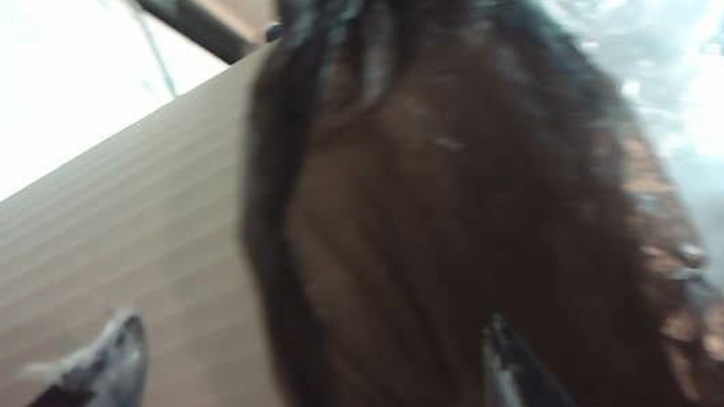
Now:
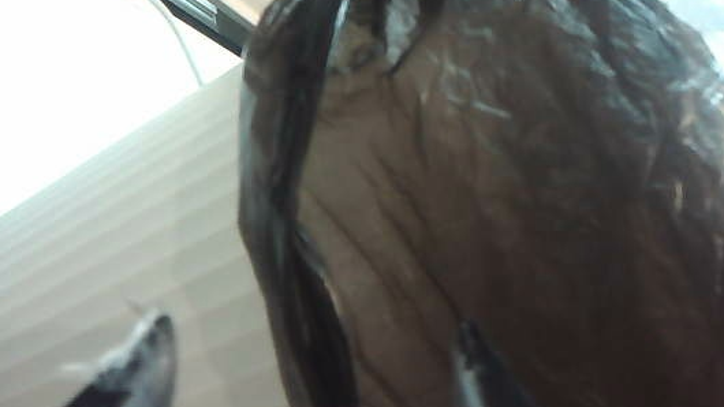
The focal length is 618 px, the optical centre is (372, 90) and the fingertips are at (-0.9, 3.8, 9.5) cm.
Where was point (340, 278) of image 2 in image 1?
[322, 278]
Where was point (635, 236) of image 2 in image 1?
[555, 243]
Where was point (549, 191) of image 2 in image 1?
[491, 209]
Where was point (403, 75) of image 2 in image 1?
[380, 115]
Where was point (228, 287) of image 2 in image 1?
[215, 284]
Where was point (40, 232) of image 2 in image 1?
[35, 228]
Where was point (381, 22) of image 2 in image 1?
[362, 64]
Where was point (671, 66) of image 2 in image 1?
[588, 108]
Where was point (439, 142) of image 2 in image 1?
[407, 171]
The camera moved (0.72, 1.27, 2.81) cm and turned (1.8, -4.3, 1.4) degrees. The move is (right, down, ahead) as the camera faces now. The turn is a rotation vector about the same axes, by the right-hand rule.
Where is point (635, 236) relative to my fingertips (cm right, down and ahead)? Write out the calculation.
Same point in image 1: (555, 243)
Lens distortion: small
With the camera's turn undone = (555, 243) rotated by (-1.8, 4.3, -1.4) degrees = (613, 263)
Disparity in y = 263 - 236 = 27 px
Pixels from centre = 263 - 90 = 173 px
Depth = (focal length · move down - pixels from centre · move ahead) / disparity = (618 · 1.27 - 173 · 2.81) / 27 = (784.86 - 486.13) / 27 = 298.73 / 27 = 11.1 cm
Right of the camera = (x - centre x) · depth / focal length = (635 - 372) · 11.1 / 618 = 4.7 cm
Down from the camera = (y - centre y) · depth / focal length = (236 - 90) · 11.1 / 618 = 2.6 cm
Offset = (right, down, depth) - fingertips = (4.7, 2.6, 11.1) - (-0.9, 3.8, 9.5) = (5.6, -1.2, 1.6) cm
Between the fingers? no
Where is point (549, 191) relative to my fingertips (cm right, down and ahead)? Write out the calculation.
Same point in image 1: (491, 209)
Lens distortion: small
With the camera's turn undone = (491, 209) rotated by (-1.8, 4.3, -1.4) degrees = (544, 228)
Disparity in y = 228 - 191 = 37 px
Pixels from centre = 228 - 90 = 138 px
Depth = (focal length · move down - pixels from centre · move ahead) / disparity = (618 · 1.27 - 138 · 2.81) / 37 = (784.86 - 387.78) / 37 = 397.08 / 37 = 10.7 cm
Right of the camera = (x - centre x) · depth / focal length = (549 - 372) · 10.7 / 618 = 3.1 cm
Down from the camera = (y - centre y) · depth / focal length = (191 - 90) · 10.7 / 618 = 1.7 cm
Offset = (right, down, depth) - fingertips = (3.1, 1.7, 10.7) - (-0.9, 3.8, 9.5) = (4.0, -2.1, 1.2) cm
Between the fingers? no
